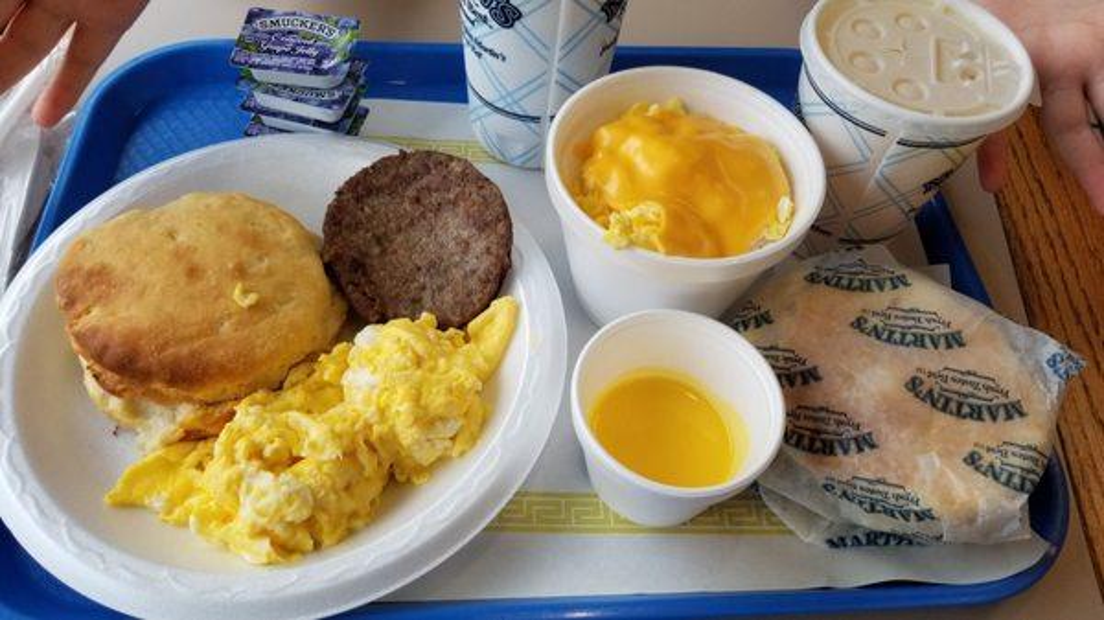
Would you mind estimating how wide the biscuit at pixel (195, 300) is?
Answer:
9.9 cm.
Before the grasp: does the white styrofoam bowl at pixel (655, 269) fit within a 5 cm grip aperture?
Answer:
No.
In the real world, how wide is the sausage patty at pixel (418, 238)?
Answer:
7.4 cm.
